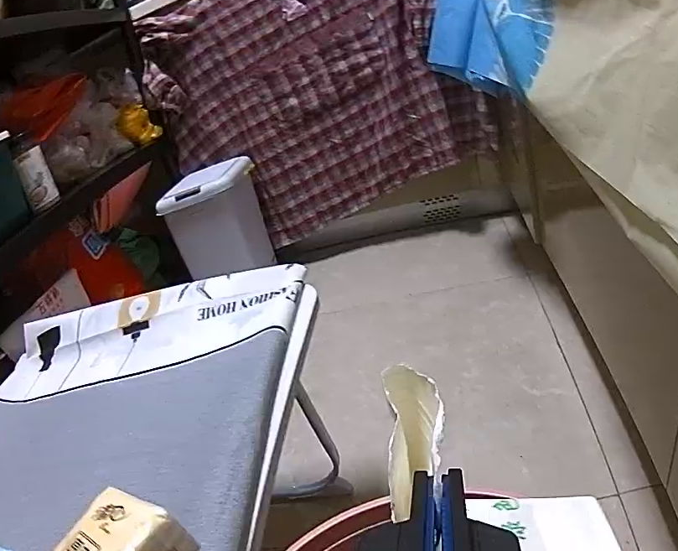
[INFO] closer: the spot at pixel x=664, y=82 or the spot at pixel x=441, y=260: the spot at pixel x=664, y=82
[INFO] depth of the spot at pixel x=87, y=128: 109.1 centimeters
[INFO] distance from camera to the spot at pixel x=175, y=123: 125.0 centimeters
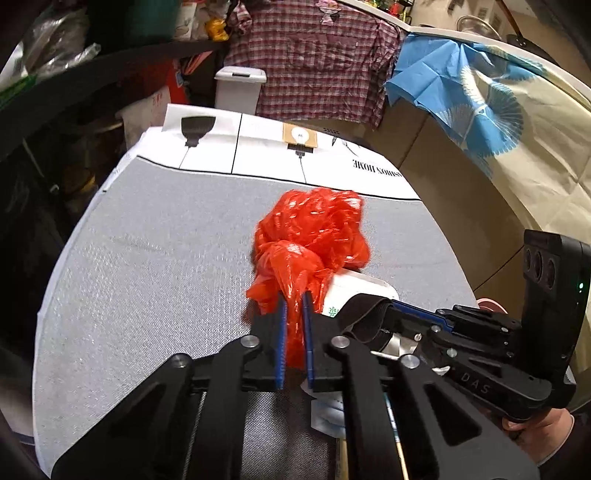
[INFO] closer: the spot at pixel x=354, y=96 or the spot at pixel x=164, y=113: the spot at pixel x=164, y=113
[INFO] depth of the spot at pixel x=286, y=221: 16.0 centimeters
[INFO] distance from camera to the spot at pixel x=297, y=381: 13.2 centimeters
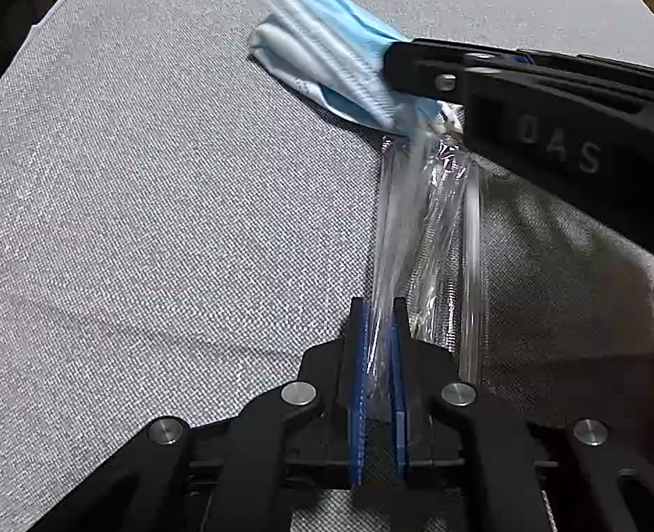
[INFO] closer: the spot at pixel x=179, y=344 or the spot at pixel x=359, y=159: the spot at pixel x=179, y=344
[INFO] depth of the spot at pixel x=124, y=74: 15.2 centimeters
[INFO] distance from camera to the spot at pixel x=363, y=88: 15.2 centimeters
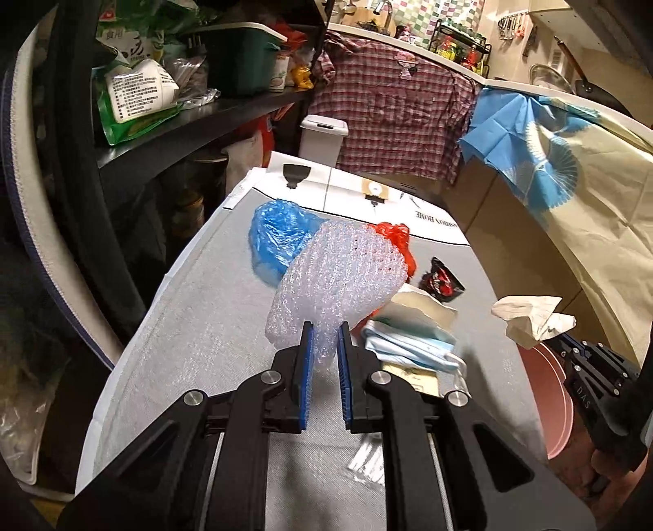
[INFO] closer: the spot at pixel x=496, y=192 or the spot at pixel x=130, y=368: the spot at pixel x=130, y=368
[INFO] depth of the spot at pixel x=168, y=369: 17.1 centimeters
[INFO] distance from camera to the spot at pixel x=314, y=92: 96.0 centimeters
